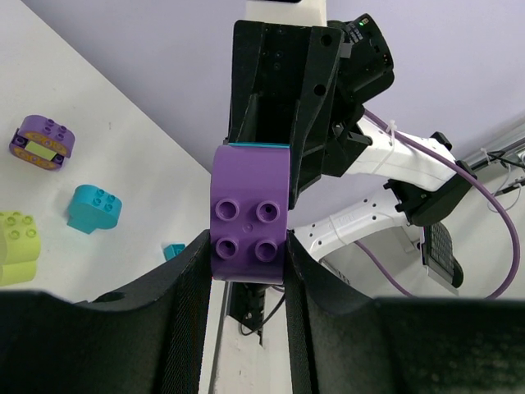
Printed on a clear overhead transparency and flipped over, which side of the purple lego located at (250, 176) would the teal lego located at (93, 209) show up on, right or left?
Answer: Right
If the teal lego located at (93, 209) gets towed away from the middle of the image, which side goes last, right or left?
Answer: Right
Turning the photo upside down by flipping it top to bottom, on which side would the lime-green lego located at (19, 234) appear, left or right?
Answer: Left
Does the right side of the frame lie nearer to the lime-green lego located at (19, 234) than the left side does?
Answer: No
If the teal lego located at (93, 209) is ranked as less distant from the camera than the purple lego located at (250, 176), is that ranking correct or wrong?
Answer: Wrong
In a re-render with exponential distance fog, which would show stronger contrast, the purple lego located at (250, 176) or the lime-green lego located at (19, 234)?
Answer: The purple lego
